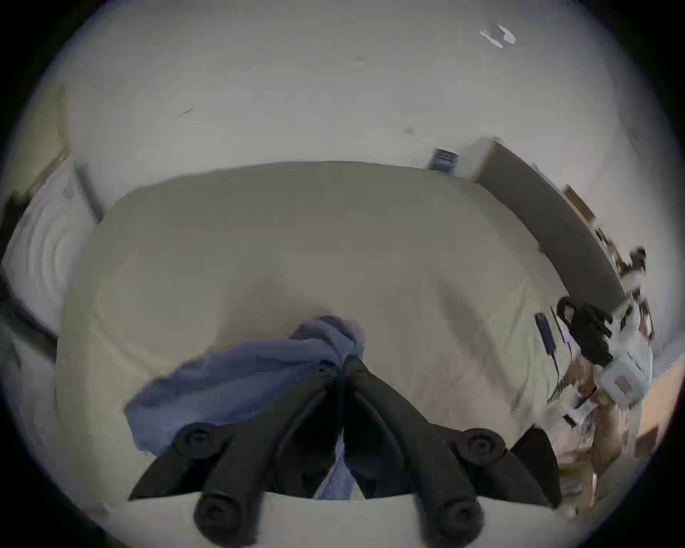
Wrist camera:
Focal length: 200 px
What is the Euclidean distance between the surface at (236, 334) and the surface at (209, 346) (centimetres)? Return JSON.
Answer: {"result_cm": 5.5}
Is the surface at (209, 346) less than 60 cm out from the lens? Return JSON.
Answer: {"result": true}
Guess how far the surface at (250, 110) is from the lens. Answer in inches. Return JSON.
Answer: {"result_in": 21.5}
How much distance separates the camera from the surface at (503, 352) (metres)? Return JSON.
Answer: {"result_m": 0.378}
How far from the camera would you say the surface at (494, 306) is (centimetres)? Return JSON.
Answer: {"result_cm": 45.5}
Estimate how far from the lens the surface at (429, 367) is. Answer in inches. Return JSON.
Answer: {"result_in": 13.4}
